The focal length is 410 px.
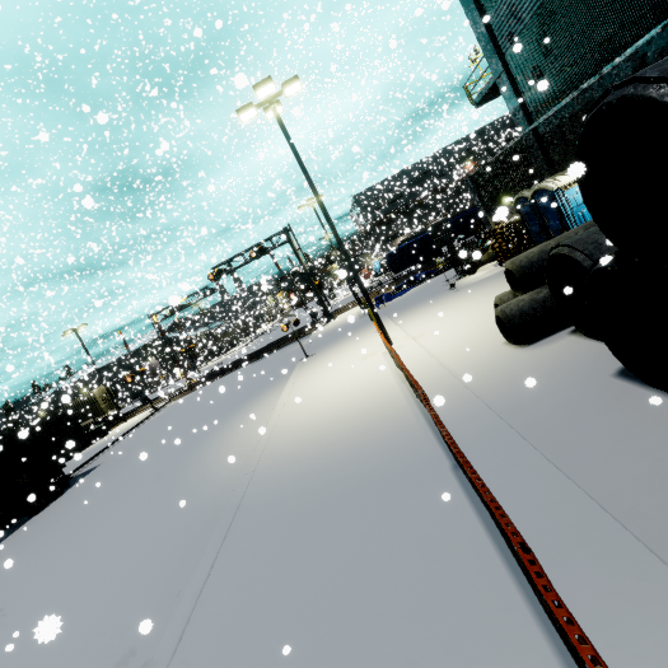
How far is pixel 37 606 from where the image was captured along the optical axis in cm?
853

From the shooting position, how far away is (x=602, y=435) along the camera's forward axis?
538cm

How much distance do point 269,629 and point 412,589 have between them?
1.71 metres

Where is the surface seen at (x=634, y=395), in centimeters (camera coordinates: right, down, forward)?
(407, 83, 589)

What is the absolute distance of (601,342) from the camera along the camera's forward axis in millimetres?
7866

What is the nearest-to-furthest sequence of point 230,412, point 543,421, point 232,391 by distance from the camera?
point 543,421
point 230,412
point 232,391

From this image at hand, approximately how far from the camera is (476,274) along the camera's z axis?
22651 millimetres

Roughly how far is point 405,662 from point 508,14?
62.9 ft

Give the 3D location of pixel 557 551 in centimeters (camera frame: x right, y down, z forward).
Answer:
(202, 197, 390)

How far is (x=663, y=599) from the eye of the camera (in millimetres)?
3134

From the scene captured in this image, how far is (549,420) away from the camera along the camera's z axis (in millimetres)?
6227

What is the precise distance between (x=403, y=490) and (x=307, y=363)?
14534mm

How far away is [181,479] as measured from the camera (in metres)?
12.5

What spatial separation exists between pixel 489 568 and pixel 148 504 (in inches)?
419

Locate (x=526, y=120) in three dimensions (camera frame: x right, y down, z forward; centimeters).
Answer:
(763, -857, 1670)

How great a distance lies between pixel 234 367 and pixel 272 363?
977 centimetres

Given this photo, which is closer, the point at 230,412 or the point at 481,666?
the point at 481,666

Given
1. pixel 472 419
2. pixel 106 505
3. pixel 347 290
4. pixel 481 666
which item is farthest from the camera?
pixel 347 290

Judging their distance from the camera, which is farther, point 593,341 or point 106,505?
point 106,505

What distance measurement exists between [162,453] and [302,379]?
7.06m

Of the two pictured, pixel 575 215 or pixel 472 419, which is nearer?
pixel 472 419

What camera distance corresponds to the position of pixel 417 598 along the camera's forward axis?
407 cm

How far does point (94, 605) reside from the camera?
743 centimetres
